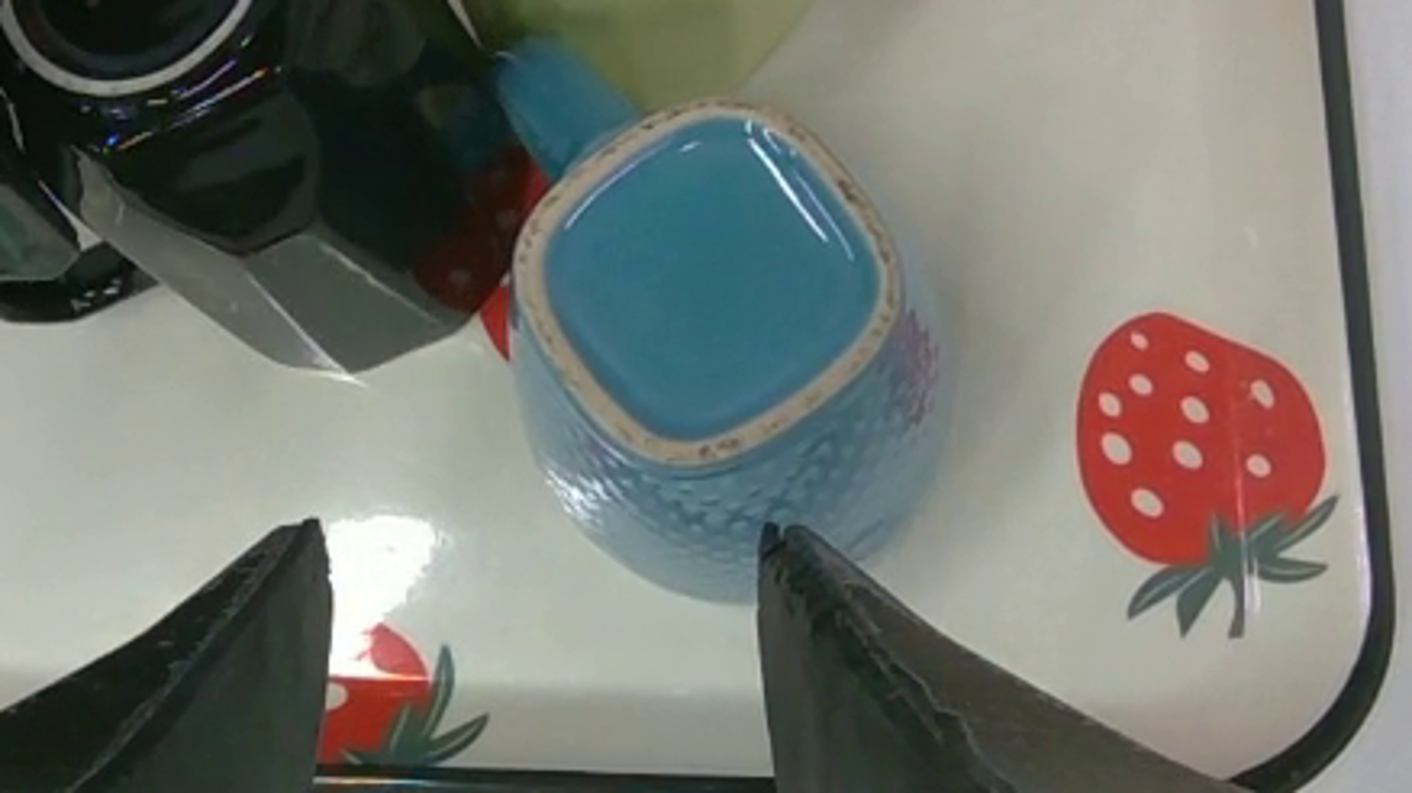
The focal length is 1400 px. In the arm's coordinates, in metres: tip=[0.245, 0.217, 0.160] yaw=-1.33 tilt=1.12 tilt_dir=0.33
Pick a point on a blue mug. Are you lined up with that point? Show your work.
Blue mug: pixel (726, 323)
Where the gripper would land, going straight down: (677, 631)
Error right in the image ≈ 0.018 m
Error up in the image ≈ 0.036 m
Image right, in the arm's axes = (cos(yaw), sin(yaw)) = (cos(-1.33), sin(-1.33)) = (0.238, -0.971)
Image up, in the arm's axes = (-sin(yaw), cos(yaw)) = (0.971, 0.238)
Move = error right × image right + error up × image up = 0.018 × (0.238, -0.971) + 0.036 × (0.971, 0.238) = (0.039, -0.009) m
Target = tip + move = (0.245, 0.217) + (0.039, -0.009) = (0.284, 0.208) m
Length of the move = √(0.039² + (-0.009)²) = 0.040 m
Lined up (within 0.02 m)? 0.040 ≥ 0.02, so no
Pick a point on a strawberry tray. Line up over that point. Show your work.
Strawberry tray: pixel (1059, 66)
Where the gripper would land, going straight down: (677, 631)
Error right in the image ≈ 0.085 m
Error up in the image ≈ 0.118 m
Image right, in the arm's axes = (cos(yaw), sin(yaw)) = (cos(-1.33), sin(-1.33)) = (0.238, -0.971)
Image up, in the arm's axes = (-sin(yaw), cos(yaw)) = (0.971, 0.238)
Move = error right × image right + error up × image up = 0.085 × (0.238, -0.971) + 0.118 × (0.971, 0.238) = (0.135, -0.054) m
Target = tip + move = (0.245, 0.217) + (0.135, -0.054) = (0.380, 0.163) m
Length of the move = √(0.135² + (-0.054)²) = 0.145 m
Lined up before the move (within 0.02 m)? 0.145 ≥ 0.02, so no
